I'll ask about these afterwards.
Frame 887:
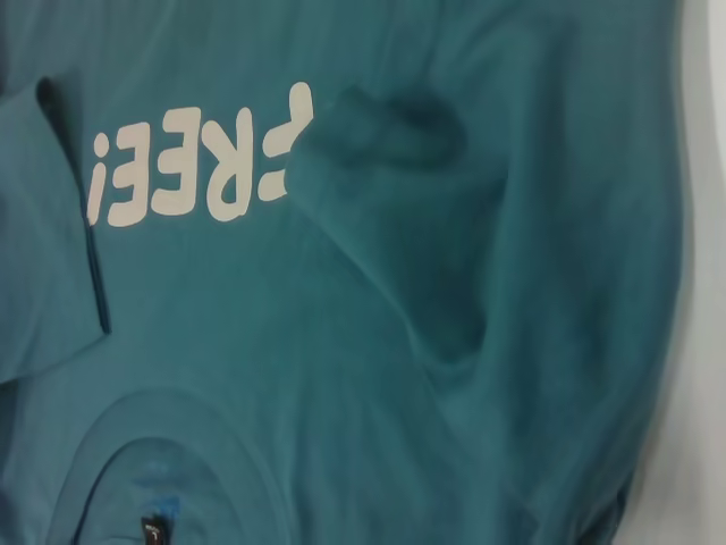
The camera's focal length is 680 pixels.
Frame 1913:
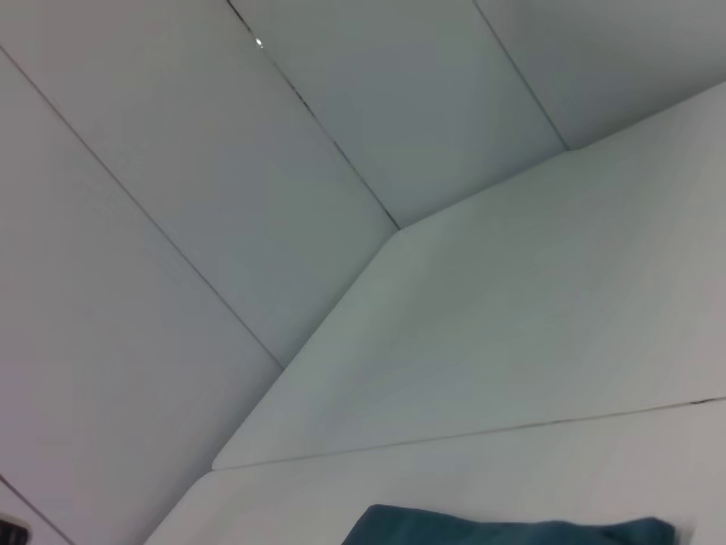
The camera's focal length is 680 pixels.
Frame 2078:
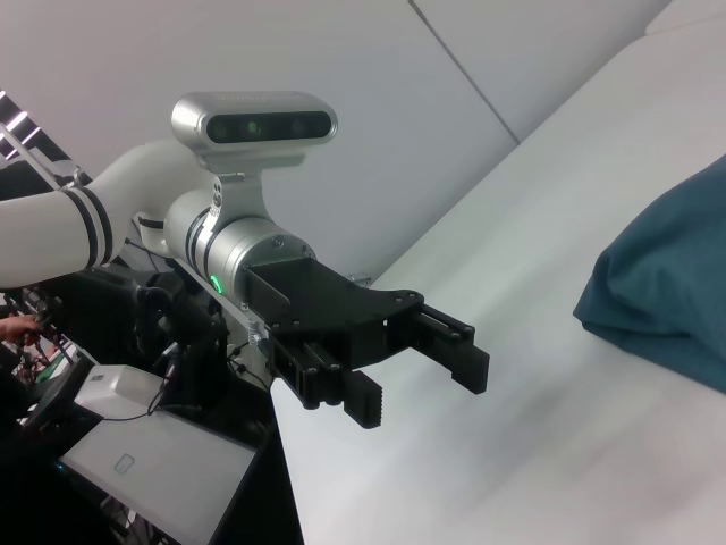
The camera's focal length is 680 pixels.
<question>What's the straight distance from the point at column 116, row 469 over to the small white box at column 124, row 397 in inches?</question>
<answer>6.6 inches</answer>
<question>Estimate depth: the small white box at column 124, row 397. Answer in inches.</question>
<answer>66.0 inches</answer>
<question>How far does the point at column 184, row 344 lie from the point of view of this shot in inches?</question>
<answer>65.3 inches</answer>
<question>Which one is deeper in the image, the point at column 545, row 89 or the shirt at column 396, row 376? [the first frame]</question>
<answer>the shirt at column 396, row 376</answer>
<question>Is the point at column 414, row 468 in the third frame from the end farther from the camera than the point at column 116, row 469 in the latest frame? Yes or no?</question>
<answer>no</answer>
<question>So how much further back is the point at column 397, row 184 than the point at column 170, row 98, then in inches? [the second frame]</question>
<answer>6.9 inches</answer>
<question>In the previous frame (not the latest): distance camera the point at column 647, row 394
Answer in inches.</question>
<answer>19.3 inches</answer>
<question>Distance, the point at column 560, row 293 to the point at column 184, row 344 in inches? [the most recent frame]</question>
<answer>51.6 inches</answer>
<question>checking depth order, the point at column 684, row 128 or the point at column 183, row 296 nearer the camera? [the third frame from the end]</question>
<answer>the point at column 684, row 128</answer>
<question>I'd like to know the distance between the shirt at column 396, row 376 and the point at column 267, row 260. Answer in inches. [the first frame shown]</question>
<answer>3.4 inches</answer>
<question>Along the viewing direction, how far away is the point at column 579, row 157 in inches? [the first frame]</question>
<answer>8.2 inches</answer>
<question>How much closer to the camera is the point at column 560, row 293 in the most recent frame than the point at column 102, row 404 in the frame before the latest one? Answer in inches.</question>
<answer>16.9 inches</answer>
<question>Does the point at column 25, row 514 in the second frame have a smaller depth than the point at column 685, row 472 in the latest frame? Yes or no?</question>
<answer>no</answer>
